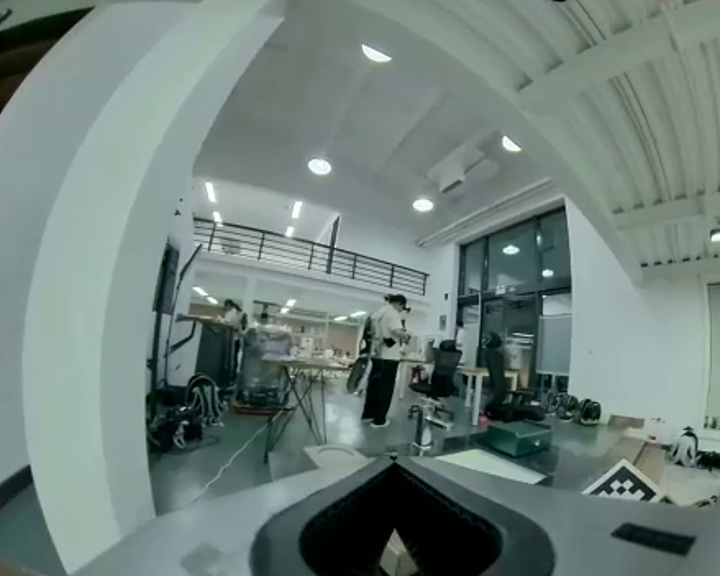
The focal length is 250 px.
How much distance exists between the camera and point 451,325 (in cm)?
632.4

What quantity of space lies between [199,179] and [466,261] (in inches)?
296.45

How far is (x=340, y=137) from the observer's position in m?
5.174

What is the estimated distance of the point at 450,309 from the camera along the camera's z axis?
6.443 meters

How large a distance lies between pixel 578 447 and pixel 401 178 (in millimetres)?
6358

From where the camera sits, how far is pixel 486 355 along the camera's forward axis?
212.7cm

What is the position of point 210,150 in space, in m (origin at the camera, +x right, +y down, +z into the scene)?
(-3.477, -3.305, 5.301)

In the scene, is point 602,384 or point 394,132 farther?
point 394,132

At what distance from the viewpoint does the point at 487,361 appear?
2.087 metres

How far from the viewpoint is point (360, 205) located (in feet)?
22.355

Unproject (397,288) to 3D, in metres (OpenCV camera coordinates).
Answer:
(1.056, -0.014, 6.991)

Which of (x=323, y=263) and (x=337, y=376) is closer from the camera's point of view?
(x=337, y=376)

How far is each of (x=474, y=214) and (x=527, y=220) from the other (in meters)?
1.308

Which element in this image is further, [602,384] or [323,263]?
[323,263]

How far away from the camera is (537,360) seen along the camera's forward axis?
427.3 centimetres

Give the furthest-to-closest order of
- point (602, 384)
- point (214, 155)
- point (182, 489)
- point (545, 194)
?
1. point (214, 155)
2. point (545, 194)
3. point (602, 384)
4. point (182, 489)

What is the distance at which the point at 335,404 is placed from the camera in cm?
344.0

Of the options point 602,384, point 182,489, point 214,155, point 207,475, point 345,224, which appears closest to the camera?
point 182,489

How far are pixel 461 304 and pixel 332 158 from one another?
16.283 ft

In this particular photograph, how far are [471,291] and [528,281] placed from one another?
5.483 feet

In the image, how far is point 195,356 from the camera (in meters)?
2.461

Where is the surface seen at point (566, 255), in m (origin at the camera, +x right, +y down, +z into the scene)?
(4.243, -0.875, 4.248)

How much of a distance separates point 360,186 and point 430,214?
7.053 ft
